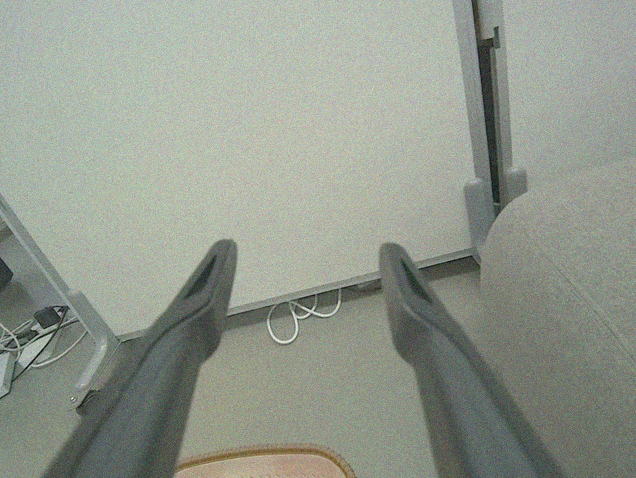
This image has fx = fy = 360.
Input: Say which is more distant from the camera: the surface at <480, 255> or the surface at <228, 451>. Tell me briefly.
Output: Farther: the surface at <480, 255>
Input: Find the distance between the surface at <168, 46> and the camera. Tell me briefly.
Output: Looks like 60.2 cm.
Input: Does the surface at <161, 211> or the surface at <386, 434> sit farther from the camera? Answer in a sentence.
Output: The surface at <161, 211> is deeper.
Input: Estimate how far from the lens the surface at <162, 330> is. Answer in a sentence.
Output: I'd say 7.4 cm.
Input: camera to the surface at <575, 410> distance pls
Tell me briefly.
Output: About 27.3 cm from the camera.
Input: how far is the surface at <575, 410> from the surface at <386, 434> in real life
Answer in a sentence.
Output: I'd say 38.1 cm.
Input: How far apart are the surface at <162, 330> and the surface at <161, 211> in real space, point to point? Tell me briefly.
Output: 75.4 cm
